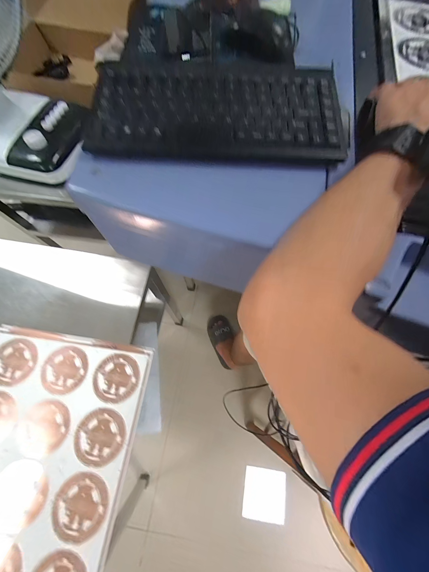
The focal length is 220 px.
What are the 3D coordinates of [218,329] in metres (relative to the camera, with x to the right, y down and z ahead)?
(0.021, 0.210, 1.061)

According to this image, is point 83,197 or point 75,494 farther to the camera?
point 75,494

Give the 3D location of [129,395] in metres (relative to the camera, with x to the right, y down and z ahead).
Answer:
(-0.164, 0.212, 0.419)

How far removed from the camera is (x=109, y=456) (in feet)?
1.26

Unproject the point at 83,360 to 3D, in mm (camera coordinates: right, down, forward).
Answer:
(-266, 150, 438)

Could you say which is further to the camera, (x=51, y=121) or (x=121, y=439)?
(x=51, y=121)

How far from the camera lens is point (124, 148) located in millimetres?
245

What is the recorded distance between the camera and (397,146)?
19.6cm

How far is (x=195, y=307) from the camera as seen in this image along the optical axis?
3.509ft

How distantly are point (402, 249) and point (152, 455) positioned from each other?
3.611 ft

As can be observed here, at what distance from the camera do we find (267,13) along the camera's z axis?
30.0 centimetres

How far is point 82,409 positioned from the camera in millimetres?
408

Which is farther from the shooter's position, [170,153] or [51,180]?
[51,180]

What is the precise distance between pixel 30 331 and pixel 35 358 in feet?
0.19

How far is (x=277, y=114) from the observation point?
250mm

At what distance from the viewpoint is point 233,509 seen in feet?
3.33

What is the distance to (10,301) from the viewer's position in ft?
1.60

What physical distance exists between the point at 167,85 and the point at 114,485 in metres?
0.61

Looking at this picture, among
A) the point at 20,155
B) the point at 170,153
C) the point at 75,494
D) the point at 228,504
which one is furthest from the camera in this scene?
the point at 228,504

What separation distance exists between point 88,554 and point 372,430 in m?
0.51

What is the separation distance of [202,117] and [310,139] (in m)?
0.12

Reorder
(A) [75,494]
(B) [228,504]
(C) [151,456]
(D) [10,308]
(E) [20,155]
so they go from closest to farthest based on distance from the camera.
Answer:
(A) [75,494]
(D) [10,308]
(E) [20,155]
(C) [151,456]
(B) [228,504]

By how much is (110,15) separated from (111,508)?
1.49 meters
